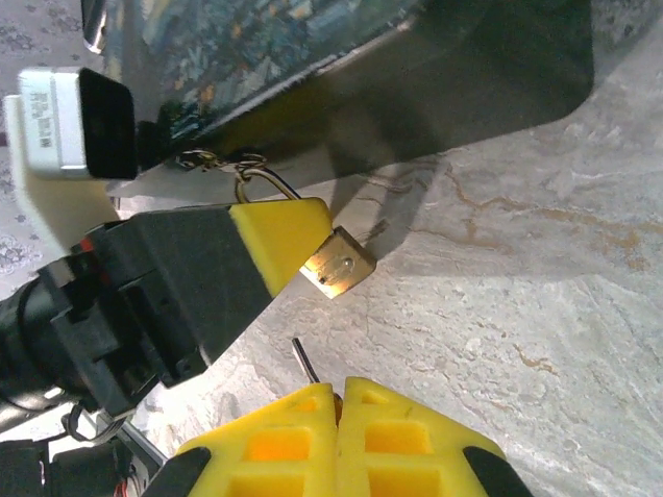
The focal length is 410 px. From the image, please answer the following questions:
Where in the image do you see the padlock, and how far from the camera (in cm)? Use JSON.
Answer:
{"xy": [341, 268], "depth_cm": 19.0}

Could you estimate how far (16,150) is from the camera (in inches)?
5.93

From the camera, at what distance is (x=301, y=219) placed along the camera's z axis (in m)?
0.153

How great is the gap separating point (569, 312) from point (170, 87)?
6.77 inches

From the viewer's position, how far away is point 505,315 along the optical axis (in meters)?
0.147

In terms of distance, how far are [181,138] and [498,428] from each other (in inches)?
6.30

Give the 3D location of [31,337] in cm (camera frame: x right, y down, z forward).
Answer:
(-11.7, 3.5, 15.7)

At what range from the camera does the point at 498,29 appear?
0.089 meters

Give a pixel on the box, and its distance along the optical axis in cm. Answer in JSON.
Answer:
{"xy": [237, 40], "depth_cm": 12.6}

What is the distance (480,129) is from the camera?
0.468 feet

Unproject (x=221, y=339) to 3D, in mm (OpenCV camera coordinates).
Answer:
(-38, 31, 140)

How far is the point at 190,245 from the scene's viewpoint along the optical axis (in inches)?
5.34

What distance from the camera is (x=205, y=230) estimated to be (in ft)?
0.445

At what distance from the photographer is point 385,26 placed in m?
0.082

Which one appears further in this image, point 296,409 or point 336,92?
point 336,92

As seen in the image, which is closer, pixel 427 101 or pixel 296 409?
pixel 296 409

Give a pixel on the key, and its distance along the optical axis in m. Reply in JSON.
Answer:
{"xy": [302, 363], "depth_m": 0.222}

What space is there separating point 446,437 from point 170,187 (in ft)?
0.645

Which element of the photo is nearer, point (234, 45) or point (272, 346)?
point (234, 45)

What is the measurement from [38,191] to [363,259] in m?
0.134
